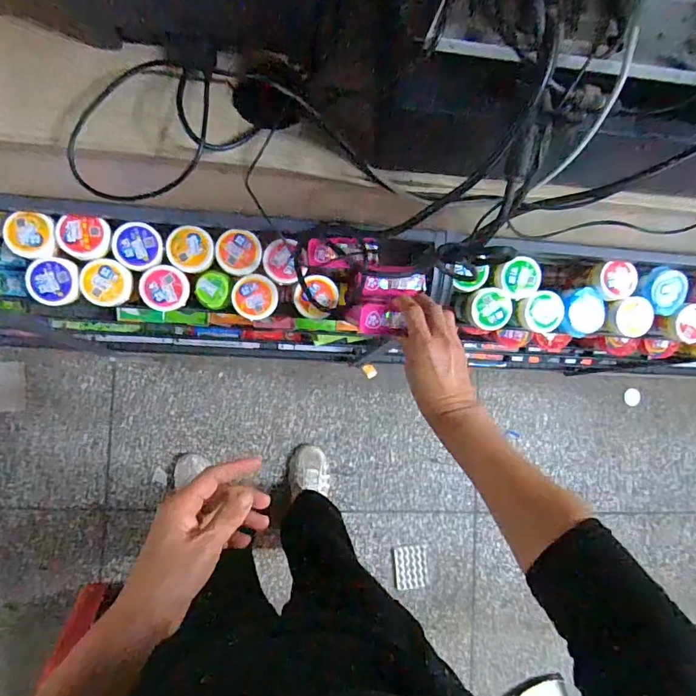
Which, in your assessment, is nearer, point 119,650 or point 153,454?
point 119,650

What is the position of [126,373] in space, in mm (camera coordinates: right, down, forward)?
(-577, 67, 1227)

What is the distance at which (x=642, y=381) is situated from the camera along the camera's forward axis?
4.810 feet

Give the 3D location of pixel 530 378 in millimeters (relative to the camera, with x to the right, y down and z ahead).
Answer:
(541, 91, 1399)

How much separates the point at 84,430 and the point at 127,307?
2.219ft

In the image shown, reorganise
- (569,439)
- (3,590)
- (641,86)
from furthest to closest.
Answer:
(569,439), (3,590), (641,86)

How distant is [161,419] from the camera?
1240 millimetres

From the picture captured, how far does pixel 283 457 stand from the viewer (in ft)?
4.199

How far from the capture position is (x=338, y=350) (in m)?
1.014

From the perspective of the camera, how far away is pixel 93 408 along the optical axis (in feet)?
3.996

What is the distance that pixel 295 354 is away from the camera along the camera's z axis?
1017 mm

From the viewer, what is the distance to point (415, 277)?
0.574 m

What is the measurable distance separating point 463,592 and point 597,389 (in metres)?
0.717

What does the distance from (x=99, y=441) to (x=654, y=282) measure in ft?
4.095

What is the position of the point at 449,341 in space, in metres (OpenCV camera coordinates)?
(0.108, -0.007, 0.500)

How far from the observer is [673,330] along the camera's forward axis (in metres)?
0.669

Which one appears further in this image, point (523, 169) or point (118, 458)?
point (118, 458)

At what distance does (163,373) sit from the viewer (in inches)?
48.75

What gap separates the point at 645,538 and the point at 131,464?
1.514 metres

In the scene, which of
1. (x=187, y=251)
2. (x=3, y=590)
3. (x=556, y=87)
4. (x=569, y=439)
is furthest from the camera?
(x=569, y=439)

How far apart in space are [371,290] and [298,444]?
811 millimetres

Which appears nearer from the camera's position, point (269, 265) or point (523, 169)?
point (523, 169)

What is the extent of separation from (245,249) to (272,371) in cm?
74.9
